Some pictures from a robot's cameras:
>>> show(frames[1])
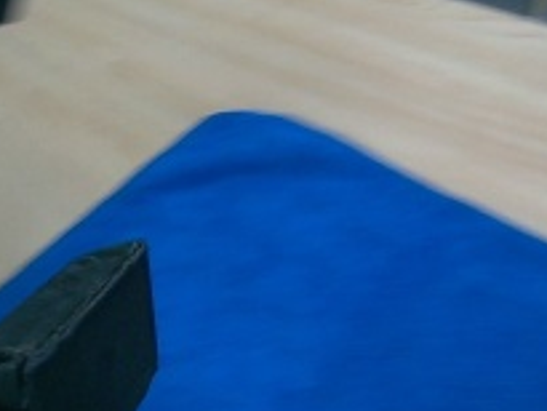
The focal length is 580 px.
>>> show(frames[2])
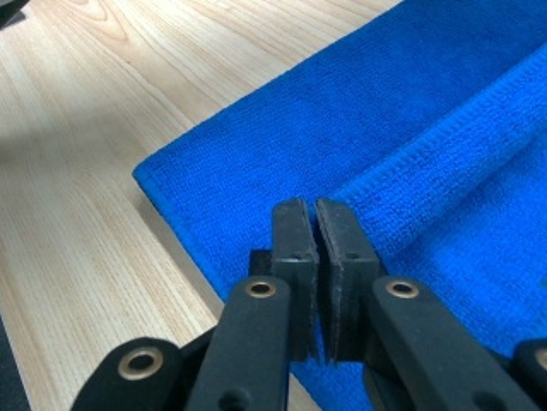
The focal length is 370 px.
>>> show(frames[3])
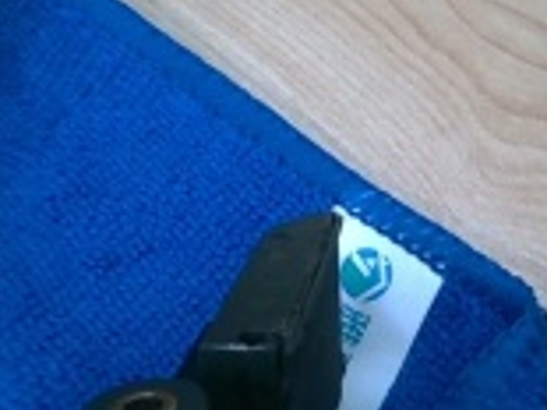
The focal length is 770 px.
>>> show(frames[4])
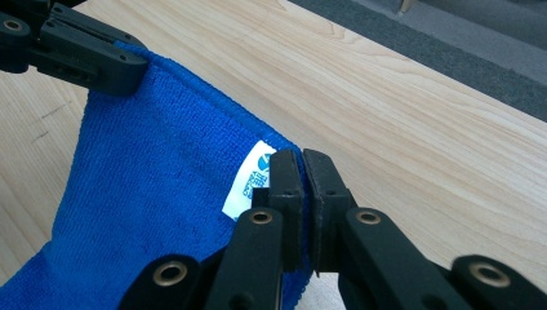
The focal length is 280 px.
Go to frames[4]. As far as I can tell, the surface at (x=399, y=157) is 23 cm from the camera.
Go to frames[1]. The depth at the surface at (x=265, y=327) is 24 cm.
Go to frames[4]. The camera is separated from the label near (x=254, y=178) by 10 cm.
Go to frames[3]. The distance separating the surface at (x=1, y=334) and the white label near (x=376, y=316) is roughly 5 cm.
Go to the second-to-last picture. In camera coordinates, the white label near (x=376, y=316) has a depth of 9 cm.
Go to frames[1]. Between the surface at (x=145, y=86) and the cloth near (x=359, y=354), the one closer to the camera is the cloth near (x=359, y=354).
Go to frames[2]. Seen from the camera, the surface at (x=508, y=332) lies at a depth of 10 cm.
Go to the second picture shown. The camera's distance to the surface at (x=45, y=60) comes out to 26 cm.
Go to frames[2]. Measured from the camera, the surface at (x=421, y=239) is 14 cm away.
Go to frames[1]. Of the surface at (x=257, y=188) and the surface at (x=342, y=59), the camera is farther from the surface at (x=342, y=59).
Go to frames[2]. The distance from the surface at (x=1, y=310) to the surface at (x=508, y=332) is 19 cm.
